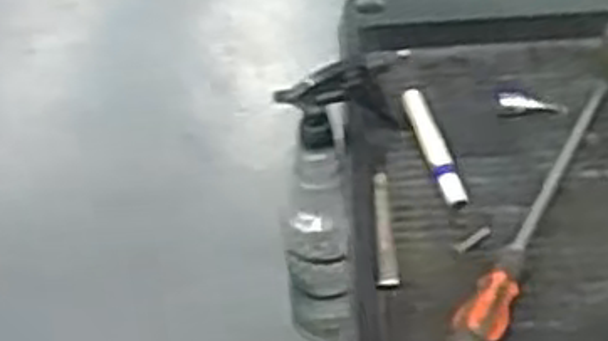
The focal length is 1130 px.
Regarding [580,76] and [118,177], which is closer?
[580,76]

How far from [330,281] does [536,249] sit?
237 mm

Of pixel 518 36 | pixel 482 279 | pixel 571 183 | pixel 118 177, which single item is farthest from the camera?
pixel 118 177

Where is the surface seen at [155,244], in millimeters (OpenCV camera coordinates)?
(-277, 138, 2088)

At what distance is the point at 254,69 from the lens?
2.402 m

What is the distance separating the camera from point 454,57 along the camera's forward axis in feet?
3.316

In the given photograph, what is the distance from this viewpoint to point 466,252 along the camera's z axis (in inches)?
32.58

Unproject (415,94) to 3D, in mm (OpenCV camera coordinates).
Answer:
(92, -62, 937)

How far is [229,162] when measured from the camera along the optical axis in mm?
2132

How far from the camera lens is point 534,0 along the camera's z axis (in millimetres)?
1022

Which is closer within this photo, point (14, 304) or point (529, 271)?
point (529, 271)

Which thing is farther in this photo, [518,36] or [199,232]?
[199,232]

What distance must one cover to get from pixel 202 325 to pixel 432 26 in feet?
3.550

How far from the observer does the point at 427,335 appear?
0.778 metres

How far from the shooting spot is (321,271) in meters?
0.998

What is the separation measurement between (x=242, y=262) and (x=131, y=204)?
28.6 cm

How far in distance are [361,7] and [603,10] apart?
21.6 cm

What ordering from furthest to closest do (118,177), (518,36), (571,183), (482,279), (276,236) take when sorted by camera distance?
(118,177) > (276,236) > (518,36) > (571,183) > (482,279)

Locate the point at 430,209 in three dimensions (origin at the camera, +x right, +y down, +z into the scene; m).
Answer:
(0.097, 0.030, 0.869)

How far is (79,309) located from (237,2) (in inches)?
28.21

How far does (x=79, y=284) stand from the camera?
2103 mm

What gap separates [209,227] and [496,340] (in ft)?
4.421

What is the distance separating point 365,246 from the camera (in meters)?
0.869
